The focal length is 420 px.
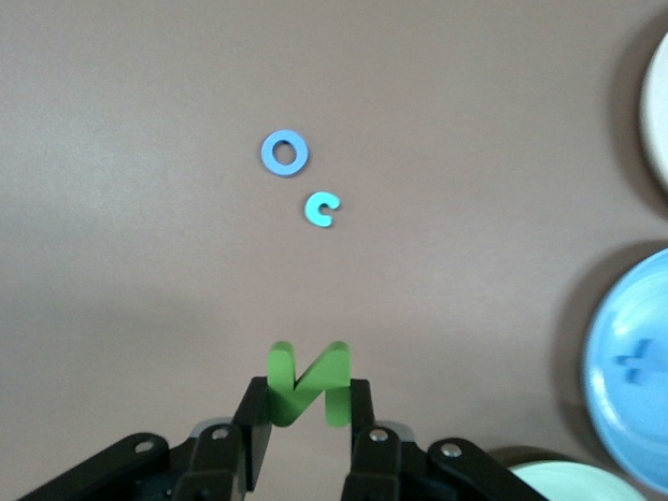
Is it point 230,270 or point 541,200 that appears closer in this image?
point 230,270

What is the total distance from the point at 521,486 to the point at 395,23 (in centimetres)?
32.0

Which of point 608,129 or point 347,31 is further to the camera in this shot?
point 608,129

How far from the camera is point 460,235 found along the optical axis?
321 mm

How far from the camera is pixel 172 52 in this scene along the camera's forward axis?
301mm

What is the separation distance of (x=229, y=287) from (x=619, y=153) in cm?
32.7

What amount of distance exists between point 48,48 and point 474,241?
1.106ft

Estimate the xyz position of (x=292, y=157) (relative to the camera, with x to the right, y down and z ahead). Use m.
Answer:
(-0.031, -0.068, 0.308)

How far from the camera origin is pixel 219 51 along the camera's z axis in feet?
0.998

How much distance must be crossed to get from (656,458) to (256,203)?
0.367m

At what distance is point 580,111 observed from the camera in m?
0.333

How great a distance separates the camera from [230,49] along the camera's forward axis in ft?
1.001

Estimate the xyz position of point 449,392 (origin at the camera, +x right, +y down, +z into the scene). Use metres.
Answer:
(0.089, 0.110, 0.318)

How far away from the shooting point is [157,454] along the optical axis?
0.107 metres

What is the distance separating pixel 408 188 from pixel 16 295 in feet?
0.946

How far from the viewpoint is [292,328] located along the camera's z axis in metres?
0.306

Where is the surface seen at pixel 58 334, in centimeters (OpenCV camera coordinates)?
(-19.2, 5.9, 28.9)

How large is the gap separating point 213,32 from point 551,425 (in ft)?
1.300

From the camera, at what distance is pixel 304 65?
31.1cm

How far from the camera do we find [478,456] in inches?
4.19

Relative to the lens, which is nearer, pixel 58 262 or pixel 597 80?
pixel 58 262
